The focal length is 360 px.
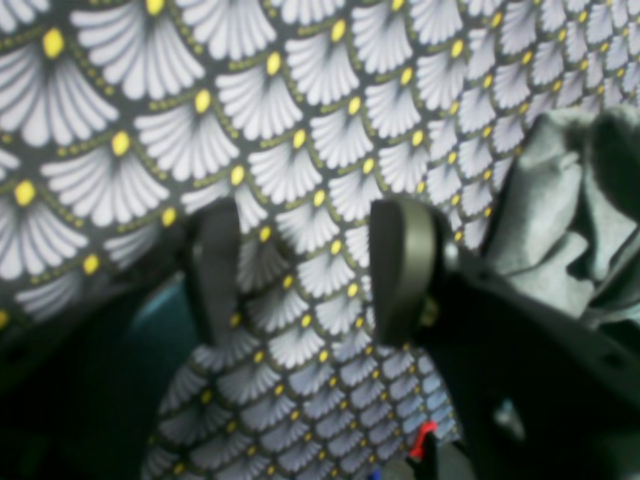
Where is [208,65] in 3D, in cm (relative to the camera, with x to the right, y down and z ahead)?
(-3.5, -5.4, 11.2)

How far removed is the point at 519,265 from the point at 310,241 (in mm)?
147

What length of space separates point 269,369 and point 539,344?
5.23 inches

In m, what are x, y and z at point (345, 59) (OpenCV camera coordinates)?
(0.009, -0.067, 0.136)

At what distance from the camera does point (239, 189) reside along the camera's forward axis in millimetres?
132

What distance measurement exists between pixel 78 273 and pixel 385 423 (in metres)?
0.228

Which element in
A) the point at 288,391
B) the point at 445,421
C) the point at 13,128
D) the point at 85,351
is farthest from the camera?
the point at 445,421

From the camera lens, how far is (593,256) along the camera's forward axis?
230 mm

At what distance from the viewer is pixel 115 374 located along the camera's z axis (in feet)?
0.223

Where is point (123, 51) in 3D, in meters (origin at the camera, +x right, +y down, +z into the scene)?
(-0.055, -0.052, 0.099)

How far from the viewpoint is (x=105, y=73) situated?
0.098m

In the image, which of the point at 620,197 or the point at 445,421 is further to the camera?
the point at 445,421

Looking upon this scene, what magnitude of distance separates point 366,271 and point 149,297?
0.124 m

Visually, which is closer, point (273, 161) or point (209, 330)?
point (209, 330)

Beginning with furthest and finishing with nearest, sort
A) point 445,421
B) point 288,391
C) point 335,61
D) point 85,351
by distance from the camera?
point 445,421 > point 288,391 > point 335,61 > point 85,351

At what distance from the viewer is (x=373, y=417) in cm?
24.7

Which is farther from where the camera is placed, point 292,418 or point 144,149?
point 292,418

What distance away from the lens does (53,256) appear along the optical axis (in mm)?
106

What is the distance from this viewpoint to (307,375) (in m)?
0.190

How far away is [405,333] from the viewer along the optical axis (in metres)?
0.097

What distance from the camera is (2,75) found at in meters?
0.087

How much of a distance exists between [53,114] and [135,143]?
21 mm
